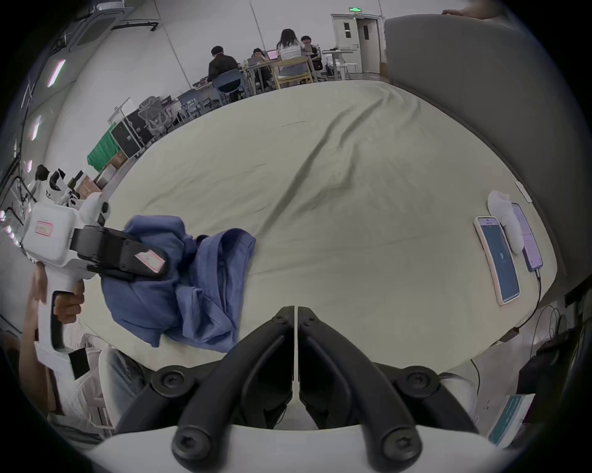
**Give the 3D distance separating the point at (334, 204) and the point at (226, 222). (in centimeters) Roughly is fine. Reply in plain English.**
The distance of the point at (334, 204) from the point at (226, 222) is about 19 centimeters.

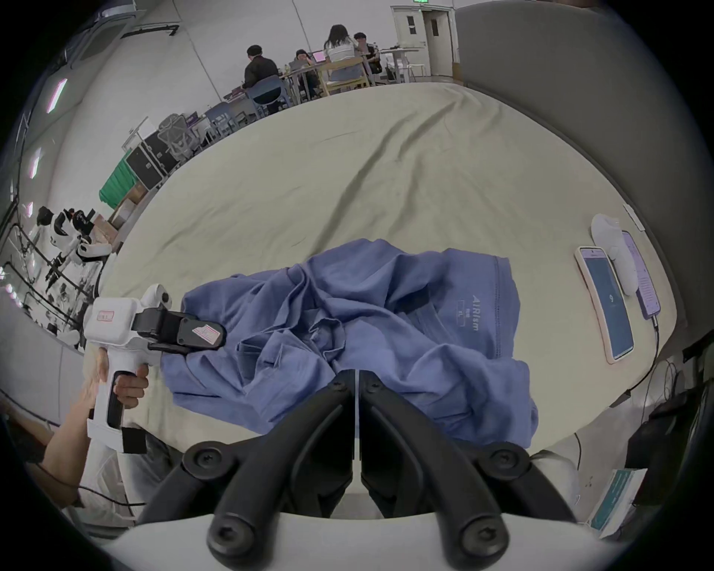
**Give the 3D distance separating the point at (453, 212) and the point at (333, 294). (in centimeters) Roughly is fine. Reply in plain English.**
The distance of the point at (453, 212) from the point at (333, 294) is about 19 centimeters.

